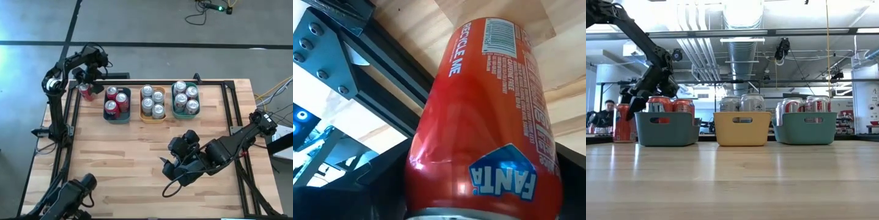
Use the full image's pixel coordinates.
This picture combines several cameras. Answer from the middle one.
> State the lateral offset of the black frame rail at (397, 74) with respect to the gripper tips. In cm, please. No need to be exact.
Left: 6 cm
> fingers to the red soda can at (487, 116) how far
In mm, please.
~43 mm
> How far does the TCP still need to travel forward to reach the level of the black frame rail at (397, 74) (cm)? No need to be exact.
~7 cm
